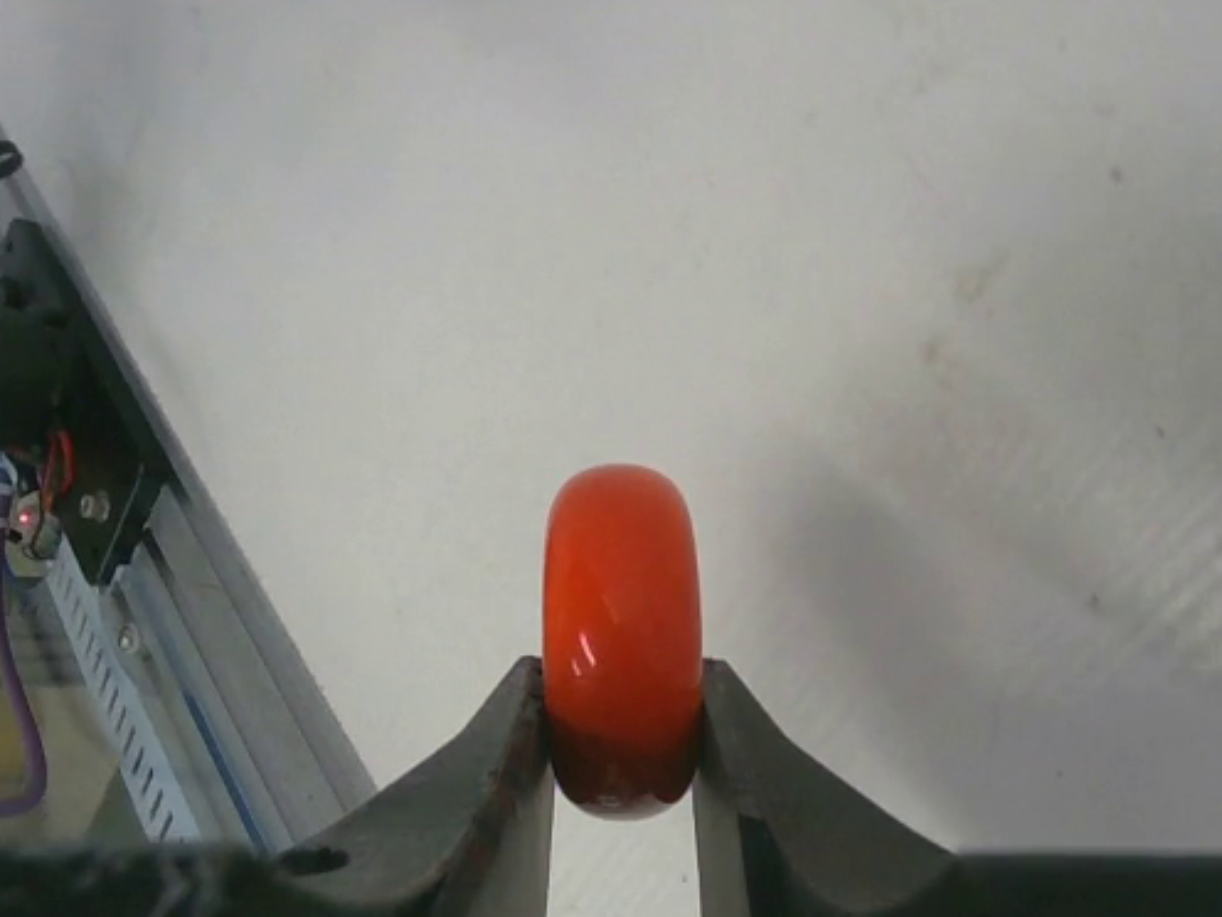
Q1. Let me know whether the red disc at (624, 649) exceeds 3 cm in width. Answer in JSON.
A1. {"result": false}

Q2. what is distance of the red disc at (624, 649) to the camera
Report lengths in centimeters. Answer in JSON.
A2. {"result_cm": 12}

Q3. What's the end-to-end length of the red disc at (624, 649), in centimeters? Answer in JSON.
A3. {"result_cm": 5}

